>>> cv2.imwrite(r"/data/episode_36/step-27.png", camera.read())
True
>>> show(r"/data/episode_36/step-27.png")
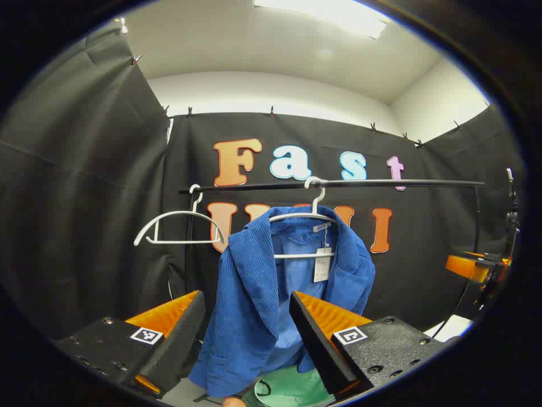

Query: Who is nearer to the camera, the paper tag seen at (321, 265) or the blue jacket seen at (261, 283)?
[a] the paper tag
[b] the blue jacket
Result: b
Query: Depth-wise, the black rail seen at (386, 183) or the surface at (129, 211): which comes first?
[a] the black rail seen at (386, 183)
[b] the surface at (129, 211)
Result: a
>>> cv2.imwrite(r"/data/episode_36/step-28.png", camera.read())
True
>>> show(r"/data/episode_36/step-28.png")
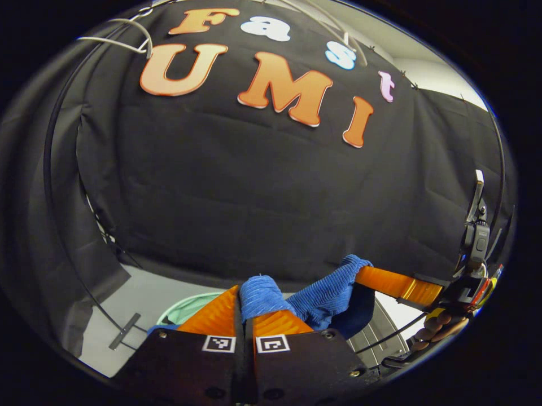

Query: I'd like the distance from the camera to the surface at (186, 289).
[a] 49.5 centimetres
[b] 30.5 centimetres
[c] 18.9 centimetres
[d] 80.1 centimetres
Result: d
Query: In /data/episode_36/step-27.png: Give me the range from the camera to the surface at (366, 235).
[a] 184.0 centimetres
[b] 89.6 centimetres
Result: b
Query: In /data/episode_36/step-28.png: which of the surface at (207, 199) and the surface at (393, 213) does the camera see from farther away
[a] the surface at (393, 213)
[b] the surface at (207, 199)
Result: a
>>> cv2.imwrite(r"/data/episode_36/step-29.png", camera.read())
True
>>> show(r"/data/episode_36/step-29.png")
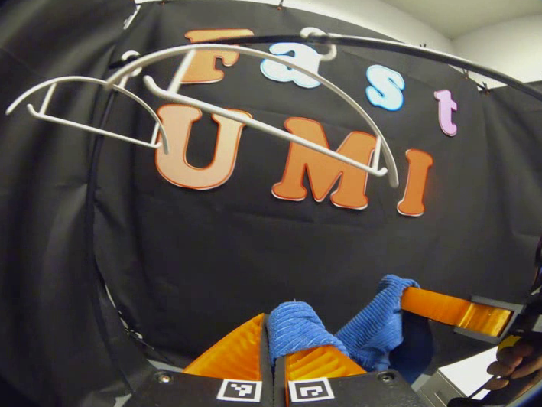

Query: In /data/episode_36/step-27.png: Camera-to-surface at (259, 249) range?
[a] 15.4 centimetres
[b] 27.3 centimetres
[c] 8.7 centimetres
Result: b
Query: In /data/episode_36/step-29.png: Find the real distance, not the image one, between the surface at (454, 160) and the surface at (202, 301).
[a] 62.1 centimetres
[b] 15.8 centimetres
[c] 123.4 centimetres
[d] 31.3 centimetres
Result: c
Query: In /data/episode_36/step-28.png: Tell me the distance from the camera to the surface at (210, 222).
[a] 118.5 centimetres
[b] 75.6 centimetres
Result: b
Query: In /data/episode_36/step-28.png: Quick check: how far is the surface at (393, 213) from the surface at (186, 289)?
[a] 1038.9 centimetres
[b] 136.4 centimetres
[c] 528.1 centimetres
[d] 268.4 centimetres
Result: b
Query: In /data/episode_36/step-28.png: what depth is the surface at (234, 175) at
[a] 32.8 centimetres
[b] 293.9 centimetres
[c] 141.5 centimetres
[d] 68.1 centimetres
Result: d
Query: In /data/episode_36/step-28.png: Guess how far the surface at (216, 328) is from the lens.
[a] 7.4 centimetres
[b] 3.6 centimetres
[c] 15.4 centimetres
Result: a
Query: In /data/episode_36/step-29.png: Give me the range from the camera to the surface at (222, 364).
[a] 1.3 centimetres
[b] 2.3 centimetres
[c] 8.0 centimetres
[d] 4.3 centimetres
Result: c
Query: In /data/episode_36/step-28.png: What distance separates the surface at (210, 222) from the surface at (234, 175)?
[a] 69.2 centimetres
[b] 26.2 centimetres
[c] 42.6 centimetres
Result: b
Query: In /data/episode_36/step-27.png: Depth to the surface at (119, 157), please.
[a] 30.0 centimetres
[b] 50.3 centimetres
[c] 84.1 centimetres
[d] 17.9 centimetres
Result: b
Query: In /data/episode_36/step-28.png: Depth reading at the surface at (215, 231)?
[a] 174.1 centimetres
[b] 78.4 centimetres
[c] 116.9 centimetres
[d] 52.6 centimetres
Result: b
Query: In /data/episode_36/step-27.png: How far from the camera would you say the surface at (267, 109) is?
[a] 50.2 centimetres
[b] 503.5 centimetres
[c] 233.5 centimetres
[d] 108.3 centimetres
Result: d
